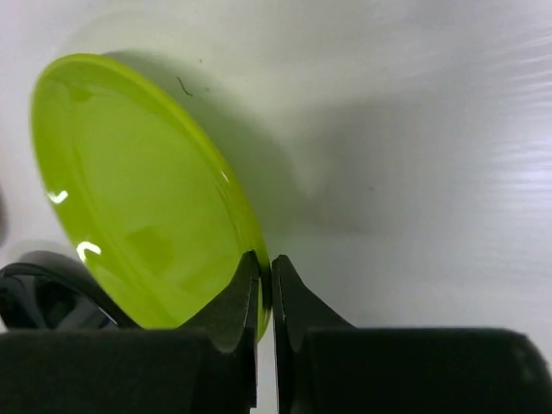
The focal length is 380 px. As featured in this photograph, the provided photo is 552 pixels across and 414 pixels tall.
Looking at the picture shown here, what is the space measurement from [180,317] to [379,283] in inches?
4.01

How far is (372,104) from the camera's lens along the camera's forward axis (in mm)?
135

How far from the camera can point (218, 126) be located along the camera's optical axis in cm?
16.2

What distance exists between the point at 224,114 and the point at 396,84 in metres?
0.069

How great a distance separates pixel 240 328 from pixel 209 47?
0.114 m

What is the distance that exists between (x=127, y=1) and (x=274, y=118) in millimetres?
76

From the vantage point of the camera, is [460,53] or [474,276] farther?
[474,276]

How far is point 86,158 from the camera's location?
18.7cm

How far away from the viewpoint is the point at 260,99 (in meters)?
0.150

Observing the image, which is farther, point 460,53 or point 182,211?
point 182,211

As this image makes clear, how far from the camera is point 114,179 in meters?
0.186

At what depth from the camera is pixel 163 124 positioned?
15.5 centimetres

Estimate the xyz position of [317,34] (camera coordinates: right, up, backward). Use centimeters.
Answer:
(1.5, 6.0, -13.1)

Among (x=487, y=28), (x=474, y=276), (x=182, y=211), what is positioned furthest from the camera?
(x=182, y=211)

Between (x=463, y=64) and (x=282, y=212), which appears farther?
(x=282, y=212)

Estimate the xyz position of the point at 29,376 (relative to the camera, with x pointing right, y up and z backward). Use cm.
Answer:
(-2.0, -1.4, -3.1)

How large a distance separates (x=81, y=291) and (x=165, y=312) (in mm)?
75

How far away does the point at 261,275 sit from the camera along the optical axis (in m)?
0.115

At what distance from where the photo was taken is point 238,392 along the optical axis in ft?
0.178

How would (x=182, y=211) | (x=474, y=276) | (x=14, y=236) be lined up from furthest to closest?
(x=14, y=236), (x=182, y=211), (x=474, y=276)

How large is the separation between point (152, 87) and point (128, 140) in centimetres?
3.9

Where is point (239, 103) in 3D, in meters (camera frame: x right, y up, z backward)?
(-0.015, 0.042, -0.154)

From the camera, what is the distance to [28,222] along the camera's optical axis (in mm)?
249
